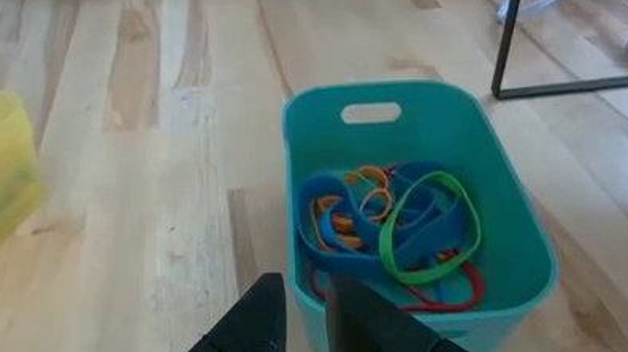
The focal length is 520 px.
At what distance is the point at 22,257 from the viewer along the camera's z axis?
283mm

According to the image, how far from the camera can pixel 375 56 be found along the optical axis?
442mm

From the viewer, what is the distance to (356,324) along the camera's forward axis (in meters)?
0.083

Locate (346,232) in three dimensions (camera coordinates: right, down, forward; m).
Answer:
(0.016, 0.029, 0.271)

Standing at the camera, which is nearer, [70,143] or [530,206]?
[530,206]

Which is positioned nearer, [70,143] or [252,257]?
[252,257]

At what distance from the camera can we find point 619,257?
11.10 inches

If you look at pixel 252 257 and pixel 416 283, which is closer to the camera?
pixel 416 283

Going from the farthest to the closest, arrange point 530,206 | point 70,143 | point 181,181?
point 70,143 → point 181,181 → point 530,206

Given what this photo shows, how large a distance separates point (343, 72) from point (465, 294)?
0.225 meters

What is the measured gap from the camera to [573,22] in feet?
1.559

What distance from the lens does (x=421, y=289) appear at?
0.844ft

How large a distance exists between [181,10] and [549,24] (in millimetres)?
341

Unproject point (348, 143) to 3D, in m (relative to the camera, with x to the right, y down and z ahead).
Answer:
(0.019, -0.019, 0.314)

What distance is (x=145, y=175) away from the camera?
0.336 m

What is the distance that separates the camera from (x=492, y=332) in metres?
0.194

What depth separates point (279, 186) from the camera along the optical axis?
32.6cm

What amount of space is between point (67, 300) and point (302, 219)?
0.133m

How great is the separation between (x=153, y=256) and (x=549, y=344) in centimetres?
20.6

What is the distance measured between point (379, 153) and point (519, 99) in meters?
0.137

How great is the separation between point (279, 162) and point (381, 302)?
0.258 m

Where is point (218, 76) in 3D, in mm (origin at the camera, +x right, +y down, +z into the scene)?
(-79, -81, 426)

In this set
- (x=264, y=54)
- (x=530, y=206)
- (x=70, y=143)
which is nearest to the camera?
(x=530, y=206)
